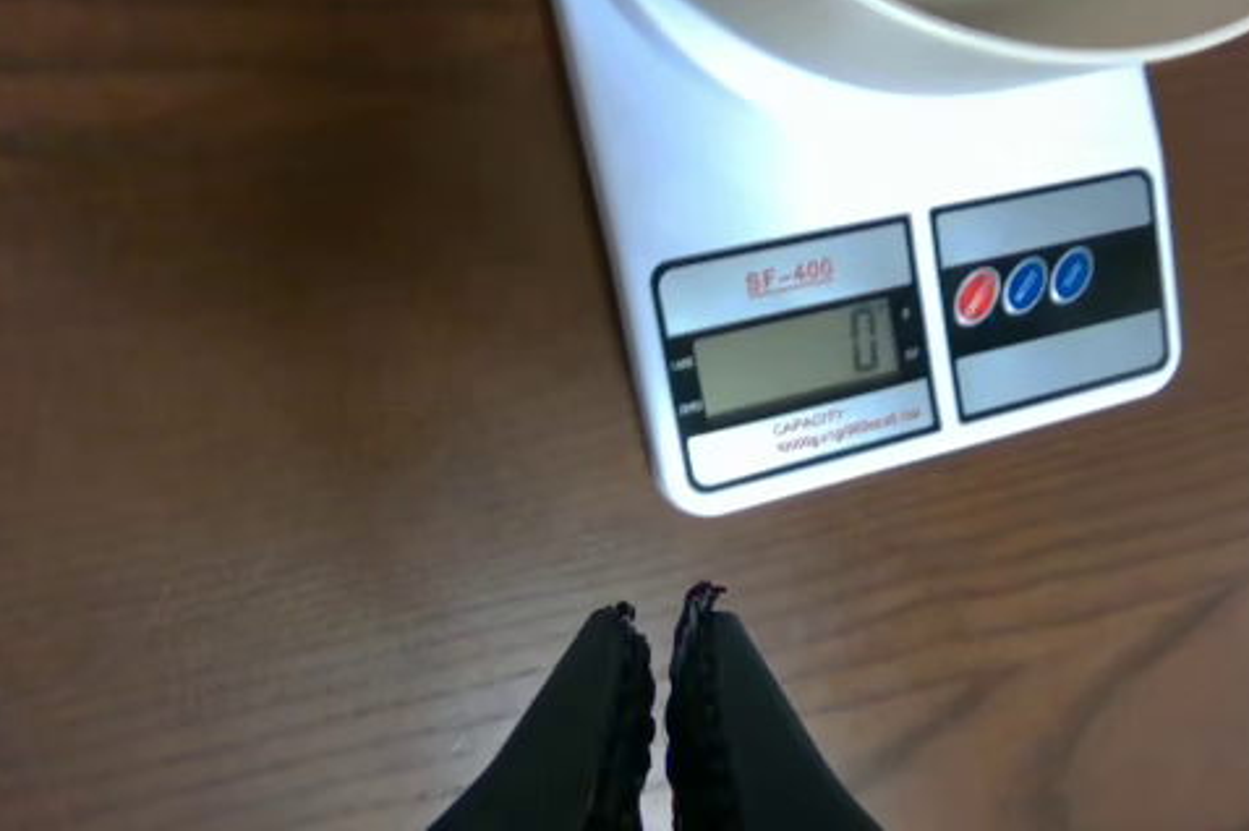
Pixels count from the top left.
**Question:** the display located at column 813, row 351, width
Use cm. No need to be exact. Tell me briefly.
**Answer:** 2 centimeters or so.

**Question:** Measure longest side of the display located at column 813, row 351. Use cm. No need to be exact. Tell me briefly.
**Answer:** 5 centimeters or so.

